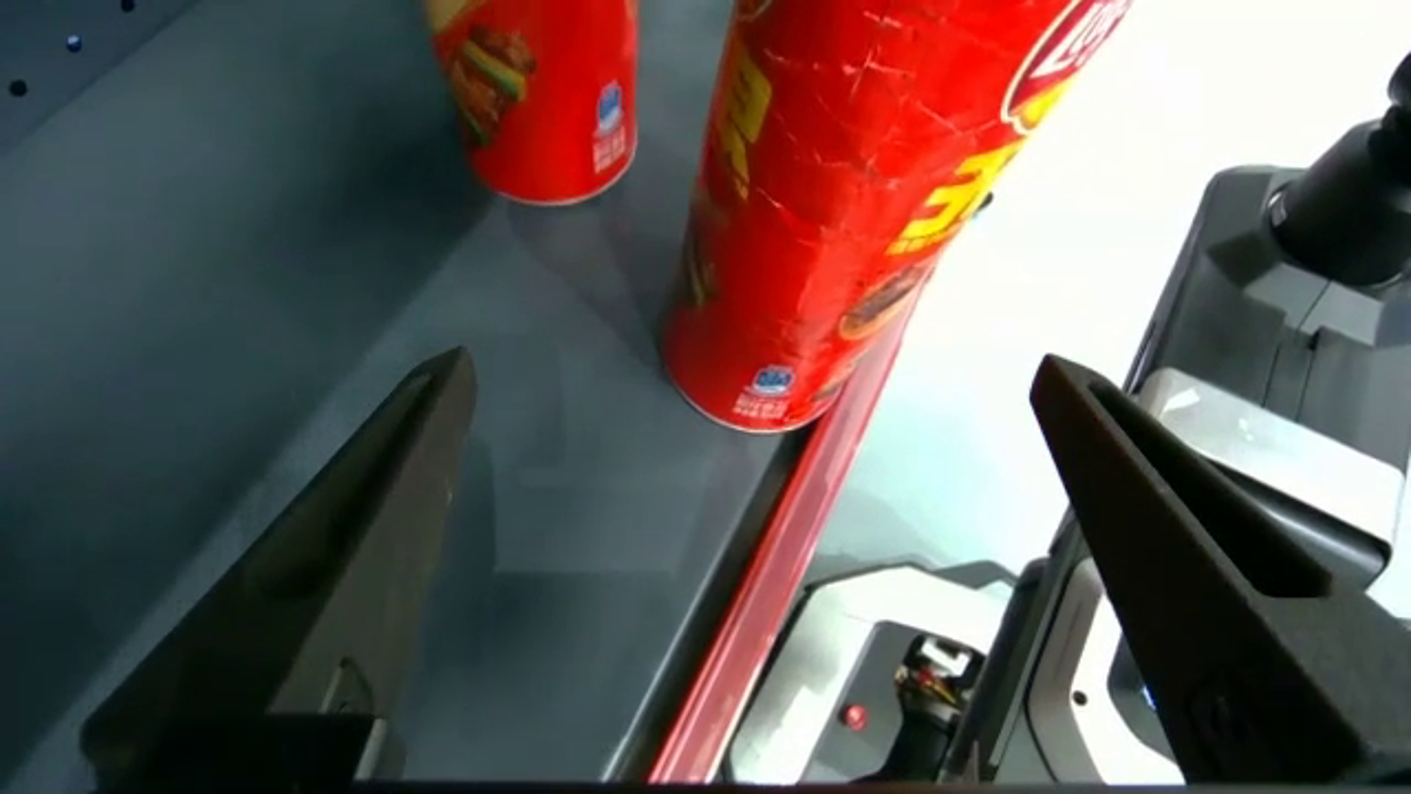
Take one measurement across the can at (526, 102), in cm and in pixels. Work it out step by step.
True size ≈ 6.0 cm
Edges: (455, 102), (633, 102)
Size in pixels = 633 − 455 = 178 px
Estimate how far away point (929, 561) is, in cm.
121.5
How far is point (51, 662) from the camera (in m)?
0.203
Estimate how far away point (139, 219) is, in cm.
25.9
